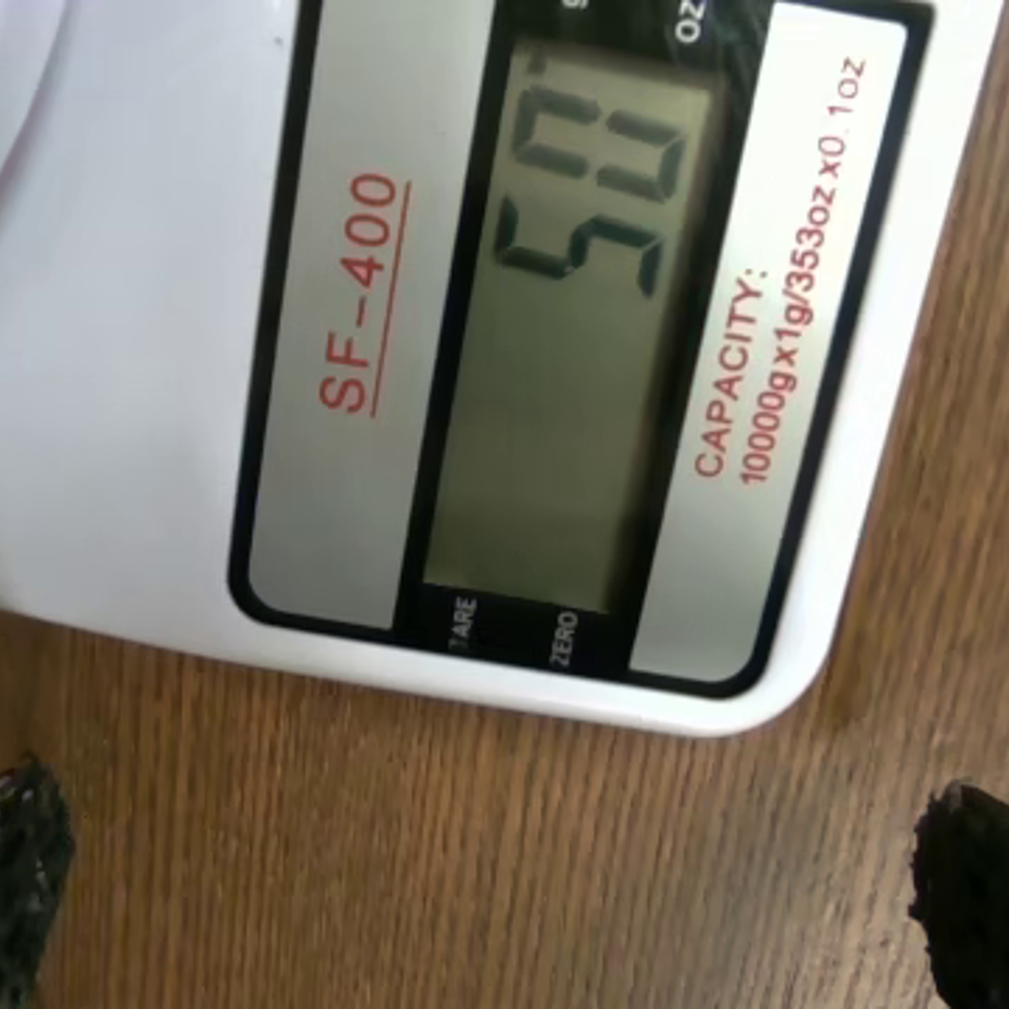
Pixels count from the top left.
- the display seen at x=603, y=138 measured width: 20 millimeters
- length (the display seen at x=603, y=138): 52 millimeters
